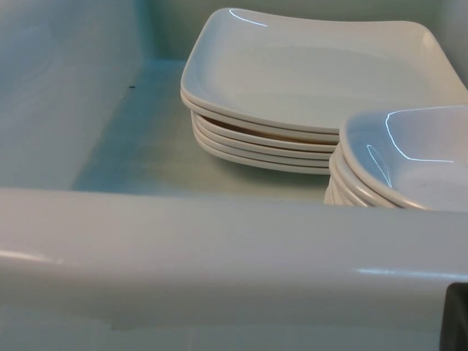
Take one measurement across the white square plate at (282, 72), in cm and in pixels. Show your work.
True size ≈ 24.1 cm
Opposite edges: (187, 64), (463, 84)
Apparent size = √((463 − 187)² + (84 − 64)²) = 277 px
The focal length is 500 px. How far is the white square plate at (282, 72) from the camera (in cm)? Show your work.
Depth = focal length × true size / apparent size = 500 × 24.1 / 277 = 43.5 cm
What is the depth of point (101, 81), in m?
0.44
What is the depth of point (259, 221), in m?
0.13
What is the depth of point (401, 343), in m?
0.13
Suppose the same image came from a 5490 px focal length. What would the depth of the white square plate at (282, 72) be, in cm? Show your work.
Depth = focal length × true size / apparent size = 5490 × 24.1 / 277 = 477.6 cm
